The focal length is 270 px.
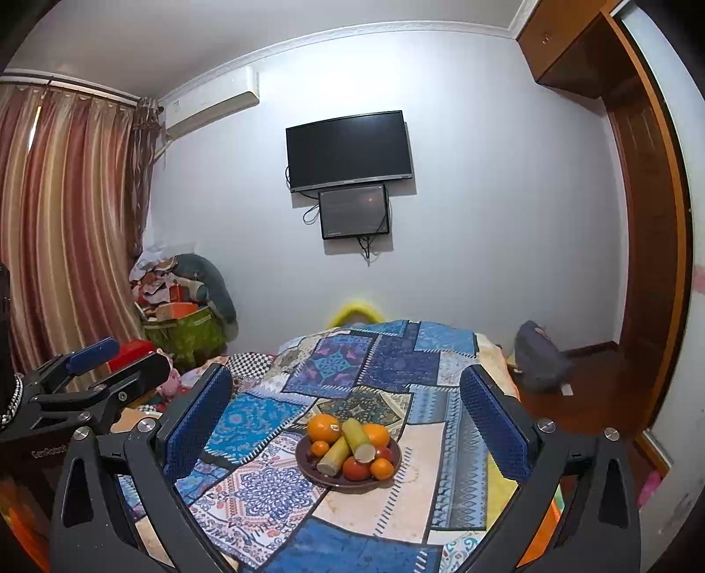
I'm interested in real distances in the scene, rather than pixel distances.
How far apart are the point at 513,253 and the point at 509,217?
224 millimetres

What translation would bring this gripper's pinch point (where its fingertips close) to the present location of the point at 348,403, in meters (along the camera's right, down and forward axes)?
(0.008, 0.236, 0.499)

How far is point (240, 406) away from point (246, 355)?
21.88 inches

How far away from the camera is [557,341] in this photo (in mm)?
1499

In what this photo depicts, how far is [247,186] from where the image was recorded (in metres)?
1.660

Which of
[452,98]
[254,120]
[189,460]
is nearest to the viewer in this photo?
[189,460]

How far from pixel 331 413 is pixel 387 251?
3.834 ft

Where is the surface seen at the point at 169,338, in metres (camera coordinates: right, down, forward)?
(-1.114, 0.294, 1.460)

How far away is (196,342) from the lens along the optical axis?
154.8 centimetres

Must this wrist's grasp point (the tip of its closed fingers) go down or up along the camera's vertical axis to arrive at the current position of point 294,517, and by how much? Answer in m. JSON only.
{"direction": "down", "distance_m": 0.291}

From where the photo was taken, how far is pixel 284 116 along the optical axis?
1.507 metres

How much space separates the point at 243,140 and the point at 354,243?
1.083m

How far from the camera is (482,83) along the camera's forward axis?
1.218 m

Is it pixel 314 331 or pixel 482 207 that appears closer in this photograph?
pixel 482 207

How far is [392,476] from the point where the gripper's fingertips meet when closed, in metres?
0.385

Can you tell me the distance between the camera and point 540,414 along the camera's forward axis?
3.591 feet

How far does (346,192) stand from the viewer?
1483 mm

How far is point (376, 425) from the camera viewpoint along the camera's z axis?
18.89 inches

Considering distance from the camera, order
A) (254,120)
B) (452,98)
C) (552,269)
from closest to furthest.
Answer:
(452,98) < (552,269) < (254,120)

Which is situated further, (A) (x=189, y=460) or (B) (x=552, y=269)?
(B) (x=552, y=269)

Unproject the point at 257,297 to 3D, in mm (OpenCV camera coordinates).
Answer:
(-596, 33, 1806)

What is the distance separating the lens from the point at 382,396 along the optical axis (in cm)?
63.9

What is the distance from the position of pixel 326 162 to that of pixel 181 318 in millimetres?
1281

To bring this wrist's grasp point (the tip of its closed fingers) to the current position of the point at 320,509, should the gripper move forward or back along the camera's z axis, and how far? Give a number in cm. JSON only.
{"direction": "forward", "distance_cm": 18.3}

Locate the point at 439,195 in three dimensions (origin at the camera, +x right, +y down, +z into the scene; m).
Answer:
(0.555, -0.567, 1.459)

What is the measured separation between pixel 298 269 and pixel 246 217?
1.668ft

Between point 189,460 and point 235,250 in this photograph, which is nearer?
point 189,460
